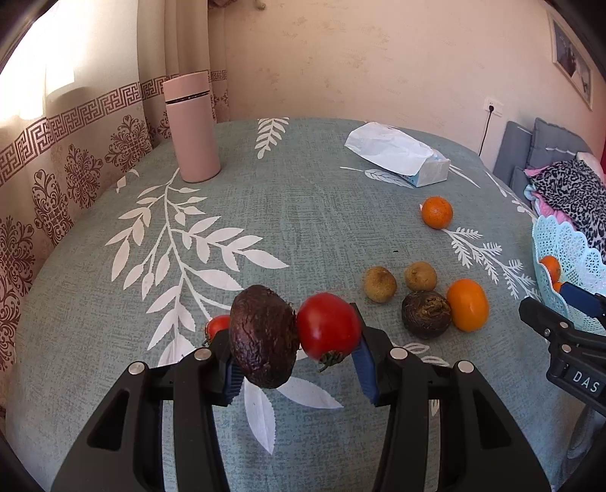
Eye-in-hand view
What depth would a depth sensor at the camera report for the pink tumbler at (193, 128) in cm? -> 25.9
From where this photo was taken, how far away is the dark purple fruit at (263, 335) in cm? -> 7.5
What's the distance from my viewpoint to pixel (404, 146) in cm? -> 28.6
How far from the camera would you say the red tomato at (328, 326) is in cm? -> 8.3
Looking at this photo, is pixel (383, 281) or pixel (187, 217) farther from where the picture was taken? -> pixel (187, 217)
What's the distance from my viewpoint to pixel (411, 215) in cm? -> 25.8
Which has more distance from the camera: pixel (300, 162) or pixel (112, 303)? -> pixel (300, 162)
distance from camera to pixel (347, 125) in cm? -> 43.5
